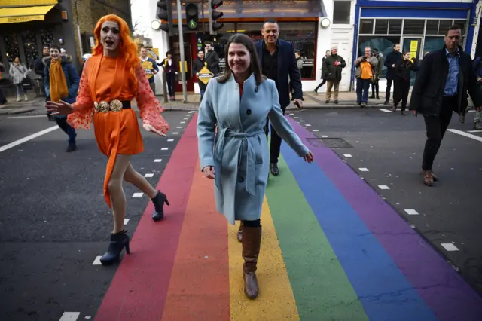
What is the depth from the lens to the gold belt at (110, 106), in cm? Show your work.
Opposite edges: (94, 107), (123, 104)
True span across the view ≈ 25.1 cm
Span in pixels = √((123 - 94)² + (107 - 104)²) = 29 px
Focal length ≈ 360 px
Distance from the camera = focal length · true span / span in pixels = 360 · 25.1 / 29 = 311.6 cm
